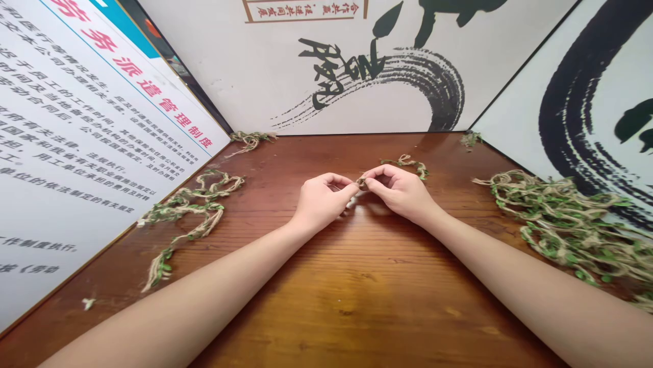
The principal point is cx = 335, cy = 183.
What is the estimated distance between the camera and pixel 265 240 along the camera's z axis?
0.190 meters

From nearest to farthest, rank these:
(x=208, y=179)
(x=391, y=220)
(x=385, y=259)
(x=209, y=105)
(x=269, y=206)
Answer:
(x=385, y=259) < (x=391, y=220) < (x=269, y=206) < (x=208, y=179) < (x=209, y=105)

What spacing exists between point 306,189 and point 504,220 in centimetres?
33.4

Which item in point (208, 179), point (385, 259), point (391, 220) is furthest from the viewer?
point (208, 179)

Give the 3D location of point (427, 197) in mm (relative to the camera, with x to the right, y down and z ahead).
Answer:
(128, 26, 223)

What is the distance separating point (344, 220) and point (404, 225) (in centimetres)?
9.7

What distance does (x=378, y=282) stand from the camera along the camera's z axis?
20.2 centimetres

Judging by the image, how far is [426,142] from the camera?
0.456 meters

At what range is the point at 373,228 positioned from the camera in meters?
0.256

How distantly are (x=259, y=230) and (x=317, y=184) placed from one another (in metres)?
0.140

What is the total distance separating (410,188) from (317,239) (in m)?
0.170

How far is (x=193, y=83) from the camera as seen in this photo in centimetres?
38.5

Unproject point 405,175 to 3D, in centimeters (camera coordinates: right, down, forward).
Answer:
(10.0, -1.6, 23.0)

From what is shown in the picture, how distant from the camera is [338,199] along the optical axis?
8.86 inches

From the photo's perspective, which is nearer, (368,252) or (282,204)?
(368,252)

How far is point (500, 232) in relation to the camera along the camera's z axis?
0.820 feet

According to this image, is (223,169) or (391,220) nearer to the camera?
(391,220)

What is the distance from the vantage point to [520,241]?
242 mm

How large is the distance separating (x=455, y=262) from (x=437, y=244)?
0.032 m

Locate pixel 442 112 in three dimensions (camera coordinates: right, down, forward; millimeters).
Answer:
(285, -251, 429)

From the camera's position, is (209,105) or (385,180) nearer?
(385,180)

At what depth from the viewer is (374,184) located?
240 mm

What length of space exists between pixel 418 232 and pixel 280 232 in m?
0.205
